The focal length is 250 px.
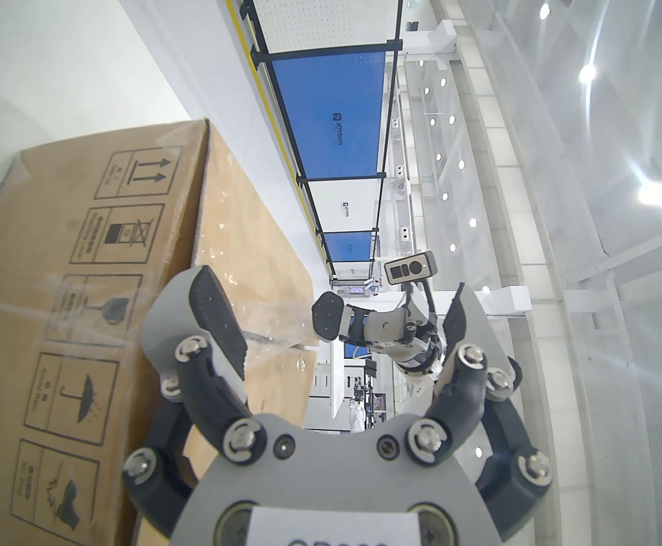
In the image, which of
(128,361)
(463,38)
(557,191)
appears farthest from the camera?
(463,38)

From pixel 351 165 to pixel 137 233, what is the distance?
3199 millimetres

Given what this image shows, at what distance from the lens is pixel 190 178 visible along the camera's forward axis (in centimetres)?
12.9

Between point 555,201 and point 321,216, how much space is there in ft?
15.005

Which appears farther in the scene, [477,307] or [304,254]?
[304,254]

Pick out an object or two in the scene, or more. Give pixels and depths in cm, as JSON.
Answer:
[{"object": "box", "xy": [129, 233], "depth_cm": 12.0}]

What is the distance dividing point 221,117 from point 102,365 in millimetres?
1873

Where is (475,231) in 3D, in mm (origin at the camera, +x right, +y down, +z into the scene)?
(3461, -1045, 6097)

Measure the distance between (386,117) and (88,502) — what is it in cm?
293.2

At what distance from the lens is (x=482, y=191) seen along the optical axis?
5.985 metres

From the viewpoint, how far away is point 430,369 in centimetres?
31.9

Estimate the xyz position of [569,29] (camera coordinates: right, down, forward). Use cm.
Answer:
(422.7, -442.5, 372.3)

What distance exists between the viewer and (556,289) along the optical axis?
471.9cm

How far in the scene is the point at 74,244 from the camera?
121mm

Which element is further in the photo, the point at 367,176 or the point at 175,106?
the point at 367,176

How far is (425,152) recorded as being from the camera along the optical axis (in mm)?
7429

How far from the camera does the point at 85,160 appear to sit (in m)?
0.142

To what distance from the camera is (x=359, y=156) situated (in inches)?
114.40
